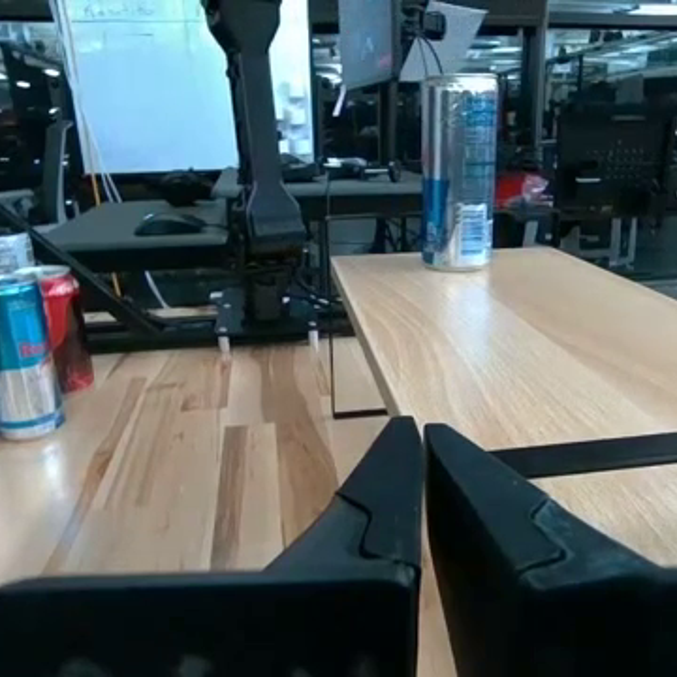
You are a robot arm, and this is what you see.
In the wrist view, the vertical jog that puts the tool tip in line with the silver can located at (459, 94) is 7 cm up.
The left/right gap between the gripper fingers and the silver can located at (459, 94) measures 5 cm to the right.
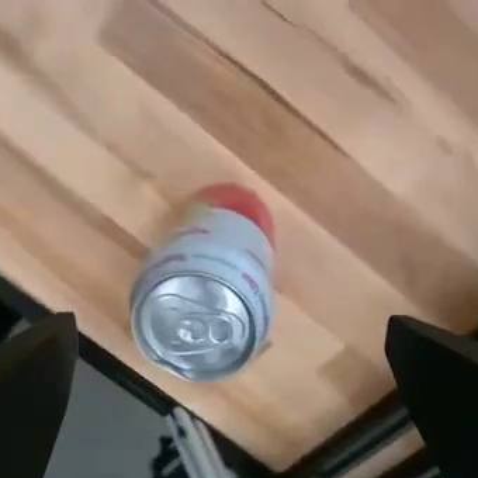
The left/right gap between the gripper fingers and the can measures 1 cm to the left.
